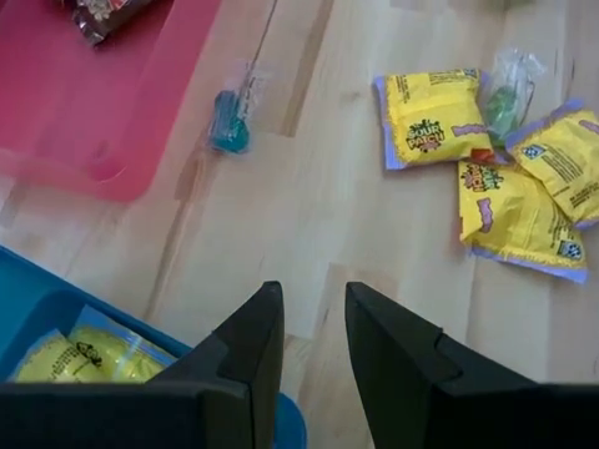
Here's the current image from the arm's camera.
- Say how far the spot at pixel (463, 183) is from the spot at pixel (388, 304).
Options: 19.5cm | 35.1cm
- 19.5cm
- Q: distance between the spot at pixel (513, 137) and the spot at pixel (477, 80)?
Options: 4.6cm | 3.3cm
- 4.6cm
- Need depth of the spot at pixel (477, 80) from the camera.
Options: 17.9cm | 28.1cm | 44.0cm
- 28.1cm
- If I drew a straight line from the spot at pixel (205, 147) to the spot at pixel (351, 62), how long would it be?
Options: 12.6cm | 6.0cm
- 12.6cm
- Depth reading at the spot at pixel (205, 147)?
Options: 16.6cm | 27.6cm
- 27.6cm
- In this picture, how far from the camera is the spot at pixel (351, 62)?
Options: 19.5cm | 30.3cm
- 30.3cm
